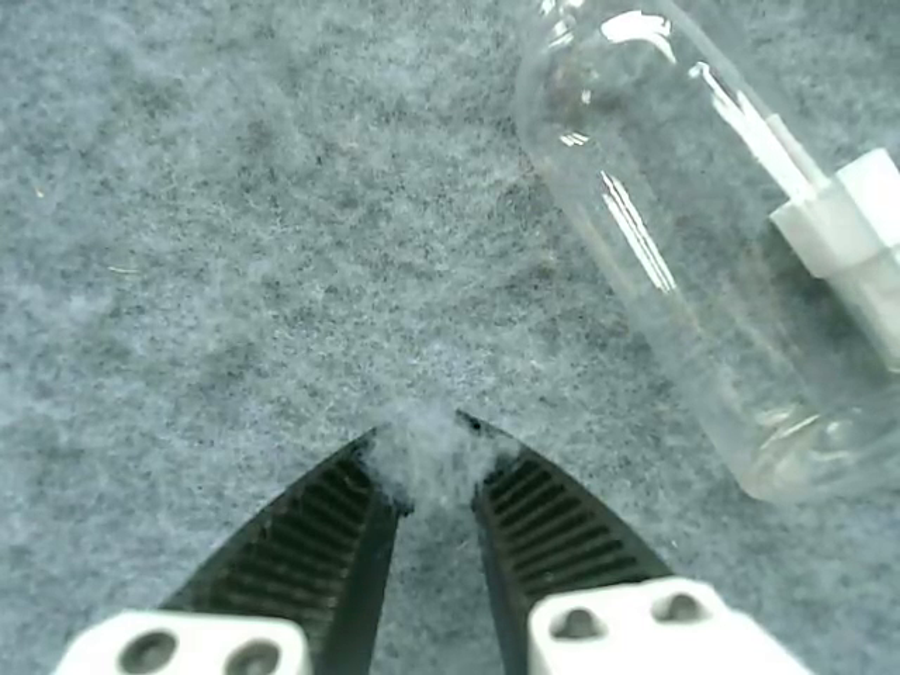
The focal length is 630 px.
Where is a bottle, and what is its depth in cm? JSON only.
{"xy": [748, 253], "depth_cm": 13.9}
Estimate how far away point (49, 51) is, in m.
0.146
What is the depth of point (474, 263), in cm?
14.0
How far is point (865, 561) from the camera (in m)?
0.134
